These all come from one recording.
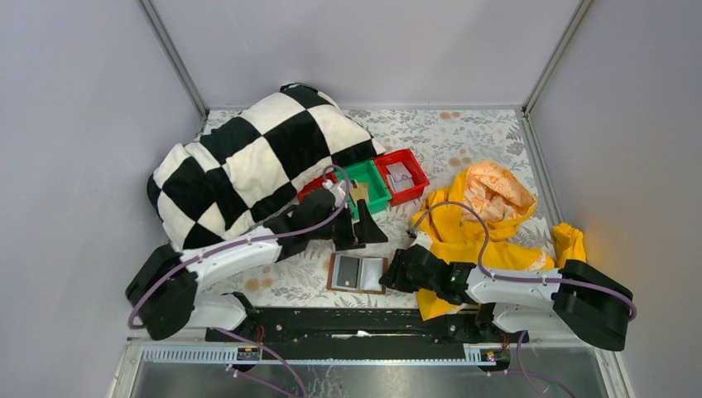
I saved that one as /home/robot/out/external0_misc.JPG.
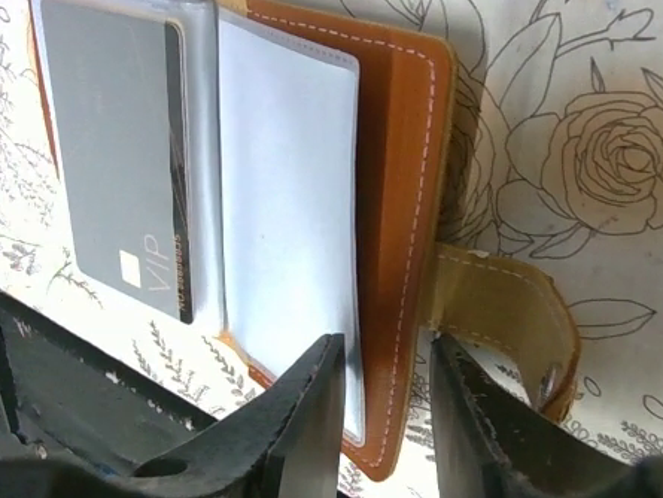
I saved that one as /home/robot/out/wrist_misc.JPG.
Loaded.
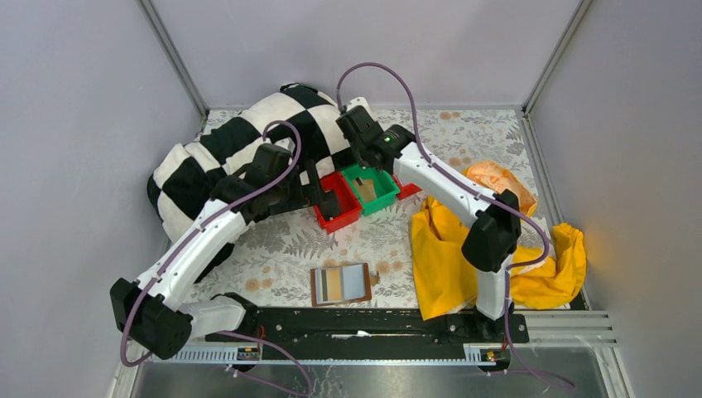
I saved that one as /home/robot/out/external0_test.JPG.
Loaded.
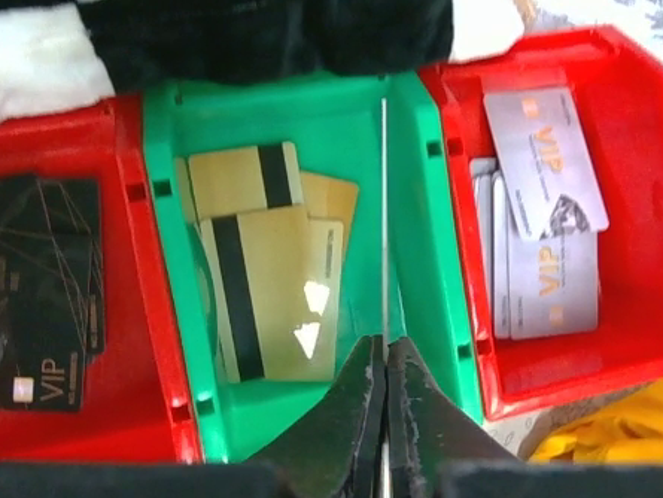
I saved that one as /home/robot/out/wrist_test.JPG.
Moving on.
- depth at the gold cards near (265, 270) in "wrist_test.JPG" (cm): 33
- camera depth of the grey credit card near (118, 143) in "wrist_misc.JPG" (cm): 19
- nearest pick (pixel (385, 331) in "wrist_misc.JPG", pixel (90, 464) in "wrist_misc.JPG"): pixel (385, 331) in "wrist_misc.JPG"
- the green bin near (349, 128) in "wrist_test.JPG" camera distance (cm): 34
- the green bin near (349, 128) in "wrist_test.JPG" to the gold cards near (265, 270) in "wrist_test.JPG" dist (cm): 9
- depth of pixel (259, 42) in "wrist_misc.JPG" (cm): 15
